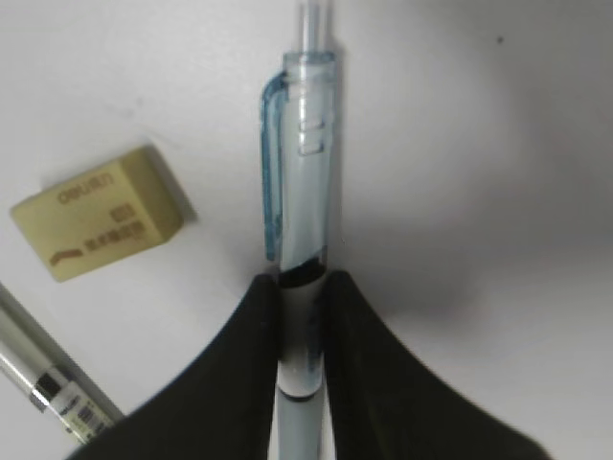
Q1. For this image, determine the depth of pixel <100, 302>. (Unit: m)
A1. 0.124

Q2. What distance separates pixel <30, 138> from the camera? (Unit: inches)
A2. 4.3

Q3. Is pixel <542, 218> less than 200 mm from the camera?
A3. yes

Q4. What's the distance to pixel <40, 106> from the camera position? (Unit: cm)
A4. 10.5

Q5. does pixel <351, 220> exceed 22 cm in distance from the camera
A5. no

